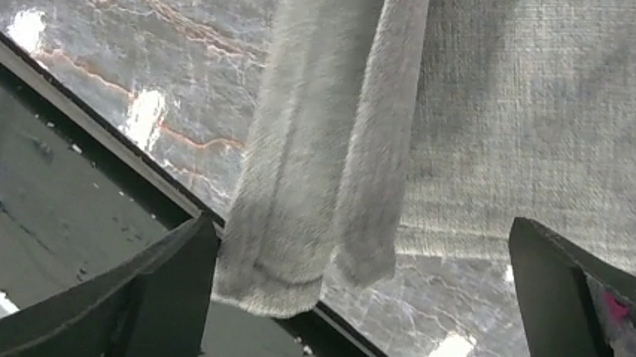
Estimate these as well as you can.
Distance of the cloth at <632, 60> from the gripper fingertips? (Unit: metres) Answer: roughly 0.085 m
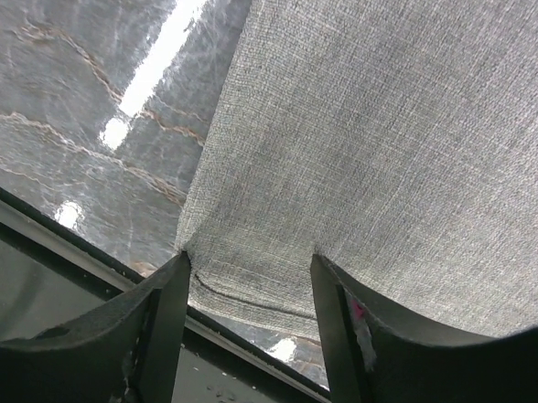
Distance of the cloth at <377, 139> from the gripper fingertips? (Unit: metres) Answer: roughly 0.069 m
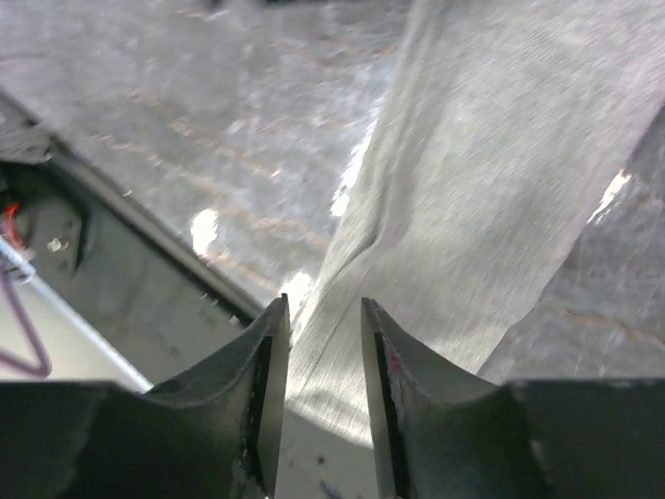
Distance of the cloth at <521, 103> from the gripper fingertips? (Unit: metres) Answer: roughly 0.102 m
